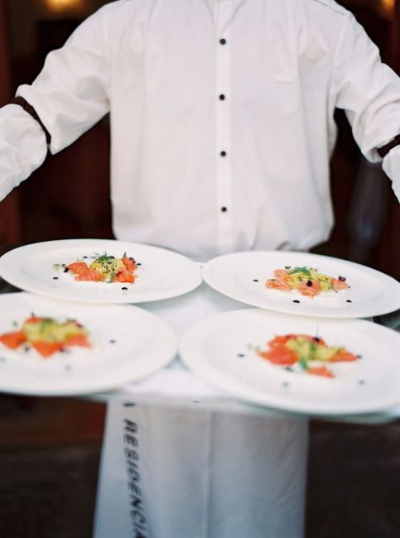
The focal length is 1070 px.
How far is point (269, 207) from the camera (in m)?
1.960
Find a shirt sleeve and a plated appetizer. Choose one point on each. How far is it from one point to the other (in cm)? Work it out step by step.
Shirt sleeve: at (73, 84), depth ≈ 193.7 cm
Plated appetizer: at (306, 354), depth ≈ 147.9 cm
Gap across the image ≈ 58.7 cm
Depth gap = 193.7 - 147.9 = 45.8 cm
Straight-line distance = √(gap across the image² + depth gap²) = √(58.7² + 45.8²) = 74.5 cm
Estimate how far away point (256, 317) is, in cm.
158.8
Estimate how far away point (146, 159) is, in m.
1.988
